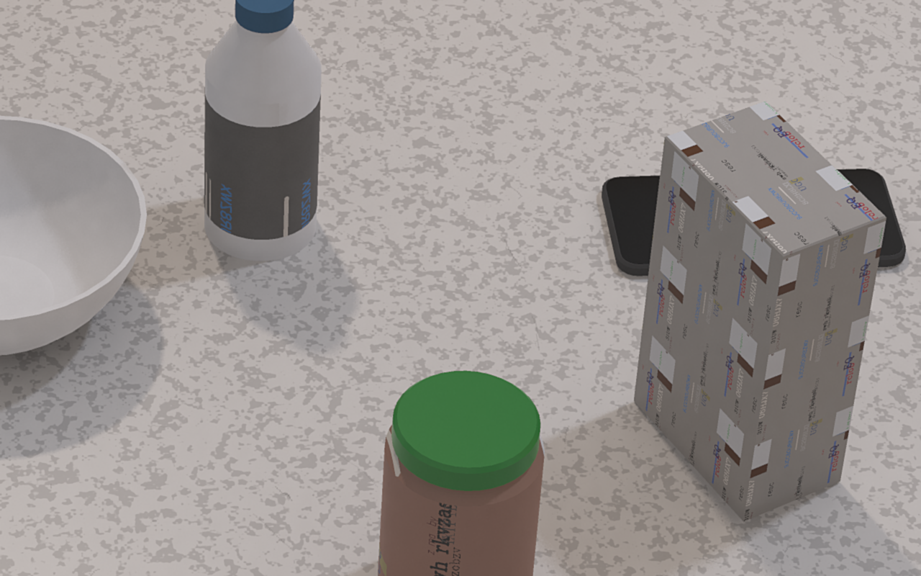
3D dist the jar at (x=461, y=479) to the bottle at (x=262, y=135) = 0.29m
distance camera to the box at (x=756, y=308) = 1.66m
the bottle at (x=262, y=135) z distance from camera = 1.81m
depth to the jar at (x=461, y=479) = 1.60m
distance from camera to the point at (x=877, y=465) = 1.78m
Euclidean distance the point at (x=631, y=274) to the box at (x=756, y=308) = 0.22m
